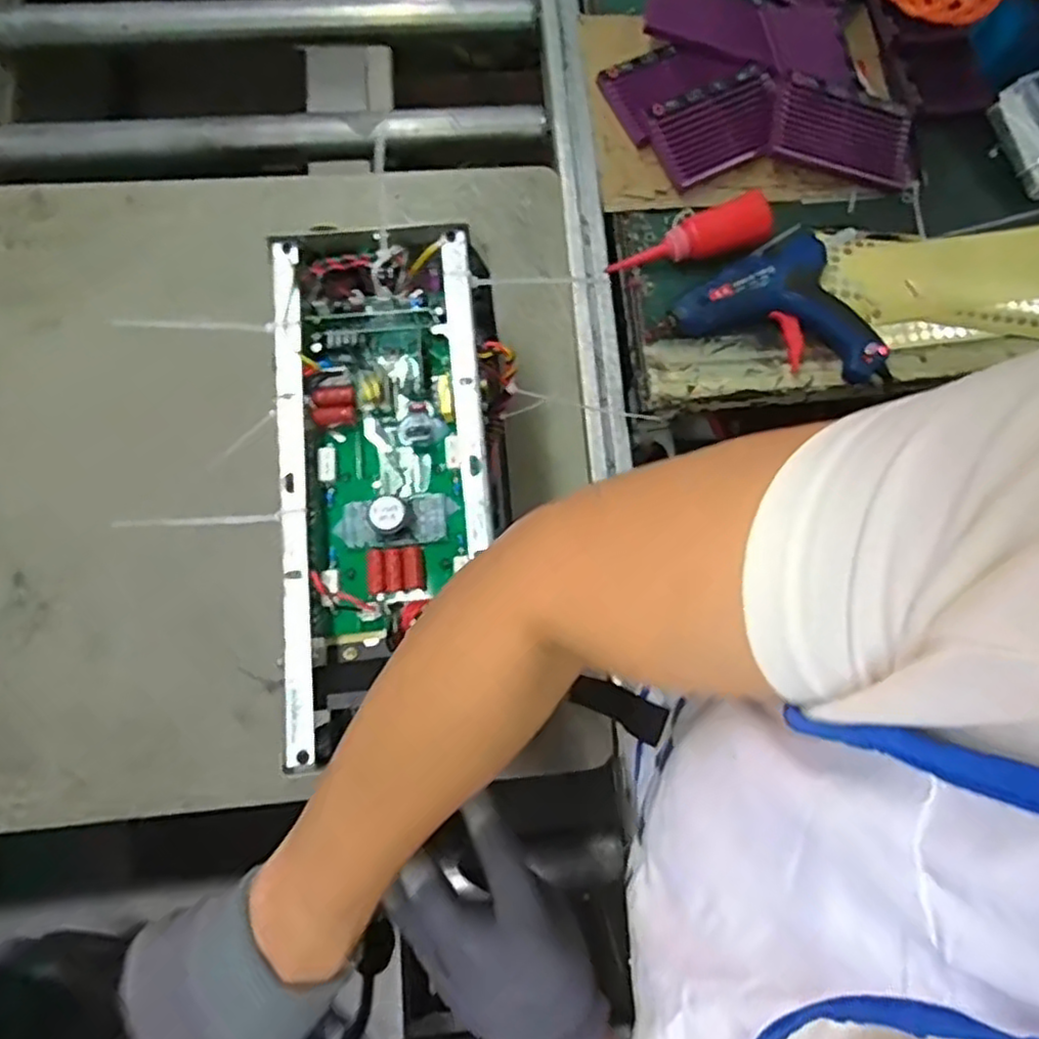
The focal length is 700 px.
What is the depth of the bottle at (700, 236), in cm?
69.0
